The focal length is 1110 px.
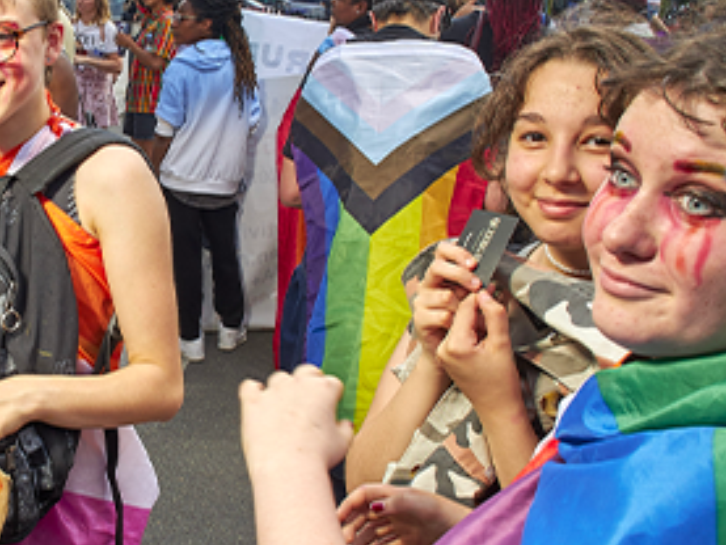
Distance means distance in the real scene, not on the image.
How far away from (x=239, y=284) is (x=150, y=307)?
4.47 metres

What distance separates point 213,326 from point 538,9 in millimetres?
3016

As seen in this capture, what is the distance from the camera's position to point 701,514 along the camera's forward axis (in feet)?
3.03

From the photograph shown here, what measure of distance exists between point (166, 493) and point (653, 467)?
12.0 feet

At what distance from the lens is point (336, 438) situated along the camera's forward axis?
1.33m

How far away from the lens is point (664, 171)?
1138 mm

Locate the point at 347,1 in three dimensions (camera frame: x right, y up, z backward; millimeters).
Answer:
(-113, 1697, -7051)

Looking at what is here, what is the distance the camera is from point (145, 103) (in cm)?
684

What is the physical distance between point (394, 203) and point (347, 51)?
21.5 inches

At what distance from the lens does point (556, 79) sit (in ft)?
6.46

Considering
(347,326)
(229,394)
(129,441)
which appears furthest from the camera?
(229,394)

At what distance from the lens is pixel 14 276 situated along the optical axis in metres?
1.69

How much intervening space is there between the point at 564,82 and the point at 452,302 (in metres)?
0.47

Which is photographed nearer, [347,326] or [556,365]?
[556,365]

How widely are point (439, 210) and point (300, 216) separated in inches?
16.4

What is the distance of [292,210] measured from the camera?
326cm

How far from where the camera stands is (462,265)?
1.70 metres

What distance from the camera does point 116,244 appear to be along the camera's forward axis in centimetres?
176

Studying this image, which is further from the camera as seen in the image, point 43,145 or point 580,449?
point 43,145

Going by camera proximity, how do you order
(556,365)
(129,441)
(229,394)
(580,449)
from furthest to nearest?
(229,394) > (129,441) > (556,365) > (580,449)

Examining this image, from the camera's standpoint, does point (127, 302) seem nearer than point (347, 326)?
Yes

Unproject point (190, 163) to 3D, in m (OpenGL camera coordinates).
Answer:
(-0.91, 0.58, -5.84)

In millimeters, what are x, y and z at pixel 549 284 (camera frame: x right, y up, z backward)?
(261, -16, -1722)
